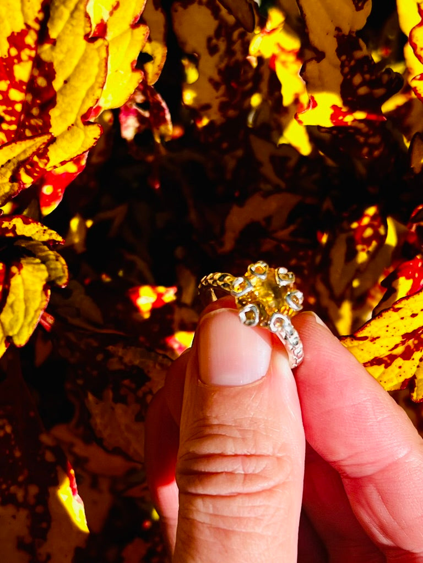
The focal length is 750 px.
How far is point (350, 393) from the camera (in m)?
0.132
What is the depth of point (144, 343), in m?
0.137
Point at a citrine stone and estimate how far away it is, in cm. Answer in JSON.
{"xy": [266, 293], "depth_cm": 12.2}
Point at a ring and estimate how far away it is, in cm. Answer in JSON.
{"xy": [262, 302], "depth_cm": 12.2}
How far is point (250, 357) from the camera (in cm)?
11.9
